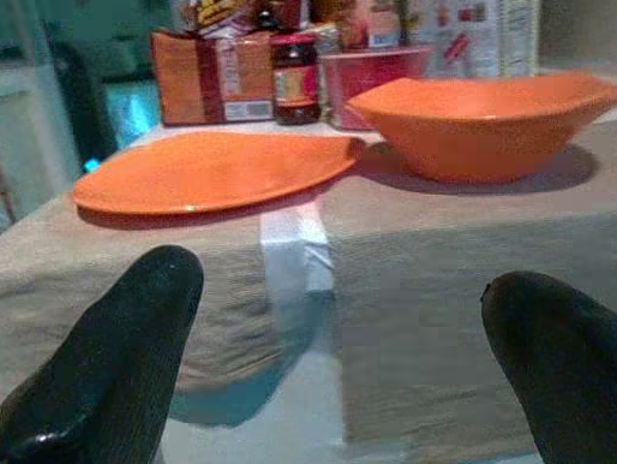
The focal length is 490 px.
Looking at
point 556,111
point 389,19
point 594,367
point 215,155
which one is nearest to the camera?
point 594,367

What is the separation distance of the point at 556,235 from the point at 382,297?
4.30 inches

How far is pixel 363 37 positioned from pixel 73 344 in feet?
1.86

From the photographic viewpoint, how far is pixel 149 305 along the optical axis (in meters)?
0.08

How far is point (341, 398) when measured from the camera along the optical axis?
357 millimetres

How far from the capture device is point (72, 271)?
0.930ft

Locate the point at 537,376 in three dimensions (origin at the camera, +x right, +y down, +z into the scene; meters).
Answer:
(0.039, 0.025, 0.084)

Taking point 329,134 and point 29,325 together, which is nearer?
point 29,325

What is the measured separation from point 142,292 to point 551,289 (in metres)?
0.07

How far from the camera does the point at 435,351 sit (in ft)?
1.07

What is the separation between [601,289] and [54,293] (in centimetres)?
33.6

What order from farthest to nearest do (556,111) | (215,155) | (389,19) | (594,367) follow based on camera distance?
(389,19), (215,155), (556,111), (594,367)

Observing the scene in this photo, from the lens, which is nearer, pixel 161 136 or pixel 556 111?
pixel 556 111

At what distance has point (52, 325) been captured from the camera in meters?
0.30

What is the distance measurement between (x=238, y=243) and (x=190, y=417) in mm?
161

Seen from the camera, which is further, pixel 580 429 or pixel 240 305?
pixel 240 305

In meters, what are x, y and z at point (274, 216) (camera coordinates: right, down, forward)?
(-0.022, -0.010, 0.319)

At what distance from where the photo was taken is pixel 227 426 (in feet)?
1.21

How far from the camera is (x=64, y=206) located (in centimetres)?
37.5

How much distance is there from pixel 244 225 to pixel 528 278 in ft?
0.77

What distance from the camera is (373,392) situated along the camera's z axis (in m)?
0.34

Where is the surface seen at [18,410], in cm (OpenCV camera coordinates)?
(-3.4, 2.1, 5.7)

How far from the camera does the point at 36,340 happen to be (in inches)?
11.82
